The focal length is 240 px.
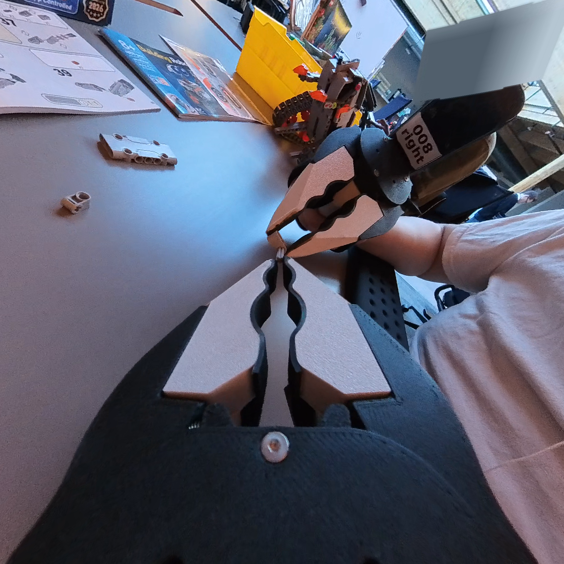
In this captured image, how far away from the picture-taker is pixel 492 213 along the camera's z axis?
2.557 meters

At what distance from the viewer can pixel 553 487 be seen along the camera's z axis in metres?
0.169

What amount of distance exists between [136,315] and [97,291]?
0.97 inches

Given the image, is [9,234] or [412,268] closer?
[9,234]

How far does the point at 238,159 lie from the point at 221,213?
122 mm

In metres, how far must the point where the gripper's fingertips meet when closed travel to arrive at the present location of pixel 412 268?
0.330

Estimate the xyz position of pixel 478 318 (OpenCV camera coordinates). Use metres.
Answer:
(0.224, 0.041, 0.269)

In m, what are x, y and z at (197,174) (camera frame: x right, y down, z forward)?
(-0.088, -0.113, 0.248)

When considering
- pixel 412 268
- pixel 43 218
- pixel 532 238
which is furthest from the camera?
pixel 412 268

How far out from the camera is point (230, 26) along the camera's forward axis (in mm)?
723

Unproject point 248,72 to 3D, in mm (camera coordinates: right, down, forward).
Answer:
(-70, -441, 497)

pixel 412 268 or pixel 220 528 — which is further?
pixel 412 268

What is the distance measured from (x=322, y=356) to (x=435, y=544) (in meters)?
0.043

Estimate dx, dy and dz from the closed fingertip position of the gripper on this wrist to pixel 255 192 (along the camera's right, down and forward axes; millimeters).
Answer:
(-34, -100, 149)

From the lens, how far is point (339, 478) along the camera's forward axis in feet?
0.150

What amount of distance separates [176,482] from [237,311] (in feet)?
0.179

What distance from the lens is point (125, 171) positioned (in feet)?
0.635

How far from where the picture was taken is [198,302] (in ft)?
0.567

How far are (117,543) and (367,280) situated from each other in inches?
12.40

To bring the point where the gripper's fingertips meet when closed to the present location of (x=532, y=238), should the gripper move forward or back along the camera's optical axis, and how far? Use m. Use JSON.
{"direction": "forward", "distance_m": 0.146}

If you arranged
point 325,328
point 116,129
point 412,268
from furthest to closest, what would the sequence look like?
point 412,268 → point 116,129 → point 325,328

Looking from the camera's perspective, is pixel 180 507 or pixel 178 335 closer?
pixel 180 507

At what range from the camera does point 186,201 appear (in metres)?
0.218

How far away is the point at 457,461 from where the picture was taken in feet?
0.167

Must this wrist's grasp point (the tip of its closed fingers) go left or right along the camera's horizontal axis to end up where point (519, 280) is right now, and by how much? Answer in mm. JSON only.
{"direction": "right", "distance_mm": 276}

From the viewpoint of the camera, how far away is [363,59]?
2953 mm

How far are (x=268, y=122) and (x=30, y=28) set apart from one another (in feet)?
1.113
